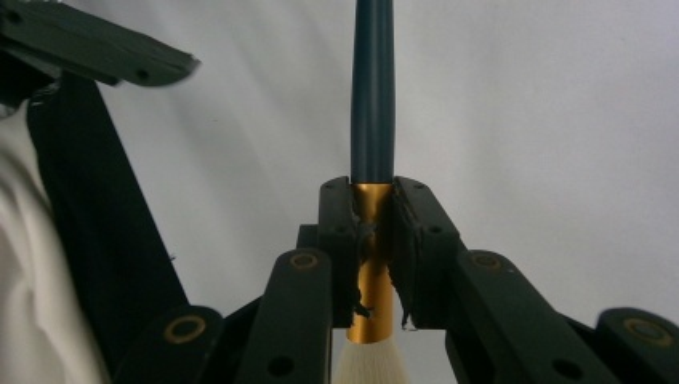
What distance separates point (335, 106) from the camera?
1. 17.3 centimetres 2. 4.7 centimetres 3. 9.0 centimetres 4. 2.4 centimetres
1
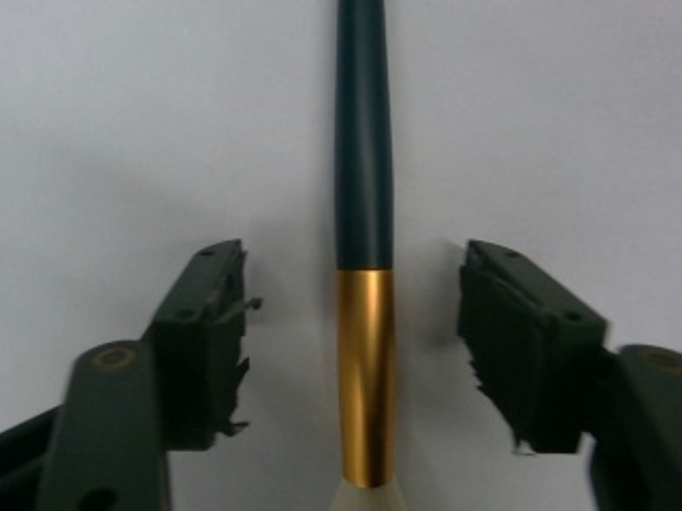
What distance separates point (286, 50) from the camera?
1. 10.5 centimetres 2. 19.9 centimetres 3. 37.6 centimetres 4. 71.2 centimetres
1
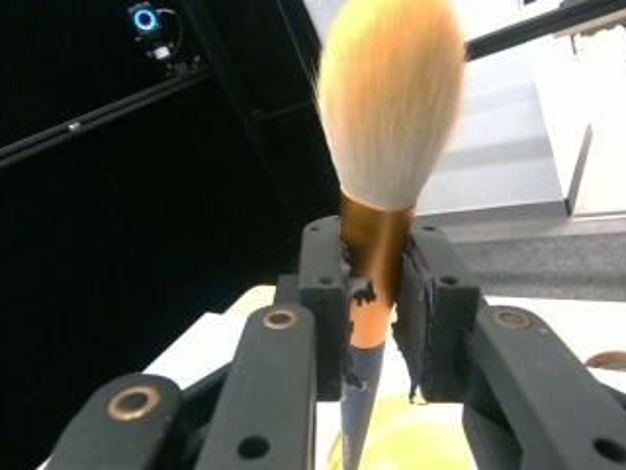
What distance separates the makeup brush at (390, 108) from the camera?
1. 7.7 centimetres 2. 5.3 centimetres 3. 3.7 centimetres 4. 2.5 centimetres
1
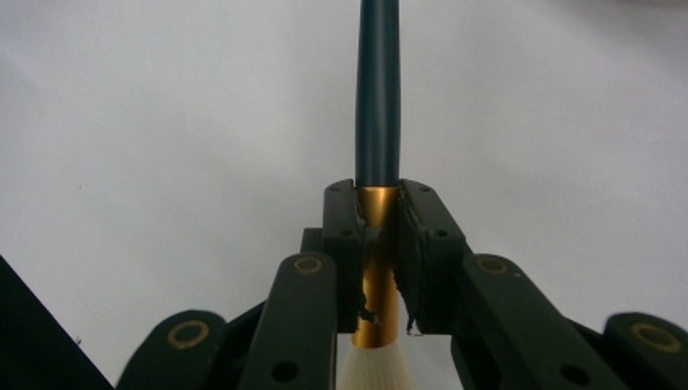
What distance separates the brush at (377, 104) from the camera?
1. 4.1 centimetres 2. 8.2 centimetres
2
